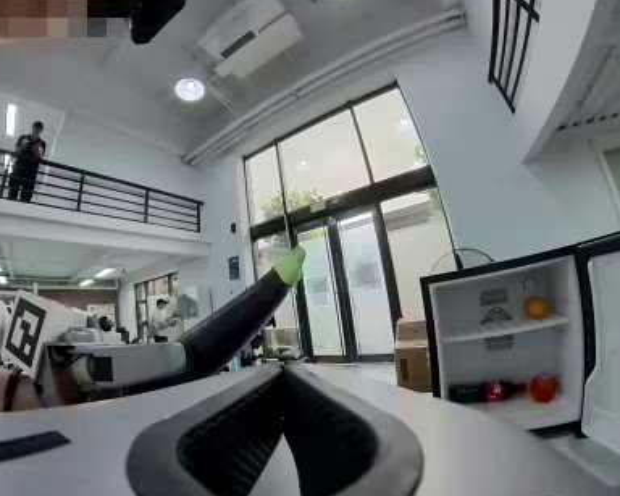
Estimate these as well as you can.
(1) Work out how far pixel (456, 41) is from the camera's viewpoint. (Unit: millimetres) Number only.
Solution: 2915
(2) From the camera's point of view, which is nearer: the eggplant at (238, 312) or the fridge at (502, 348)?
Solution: eggplant
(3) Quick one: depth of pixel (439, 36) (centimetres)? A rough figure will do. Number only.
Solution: 302
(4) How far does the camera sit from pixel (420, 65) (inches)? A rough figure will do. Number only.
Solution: 128
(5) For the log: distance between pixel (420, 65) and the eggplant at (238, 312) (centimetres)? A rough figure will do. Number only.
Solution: 468
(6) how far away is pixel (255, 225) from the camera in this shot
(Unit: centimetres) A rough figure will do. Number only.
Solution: 475
